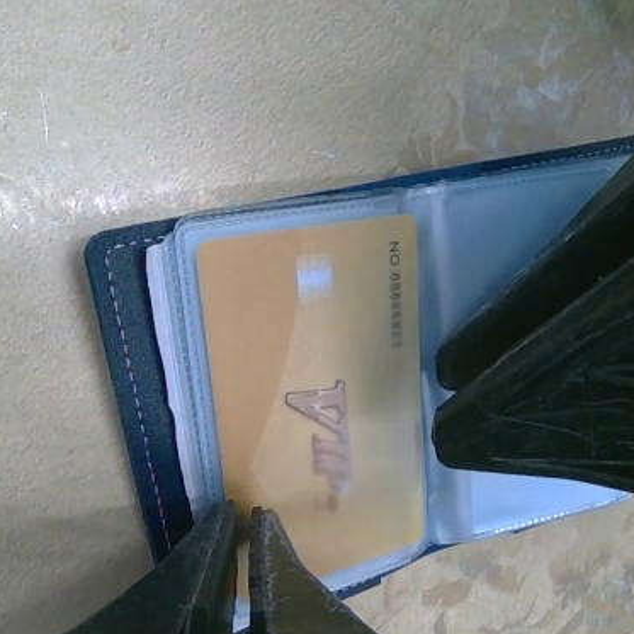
At its longest, the card measures roughly 8.2 centimeters.
The distance between the lens and the card is 14.5 centimeters.
